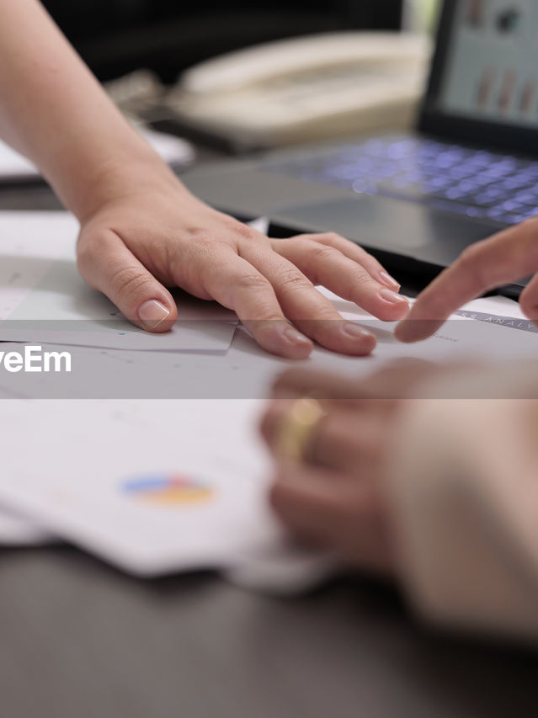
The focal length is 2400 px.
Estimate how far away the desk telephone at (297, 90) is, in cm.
165.1
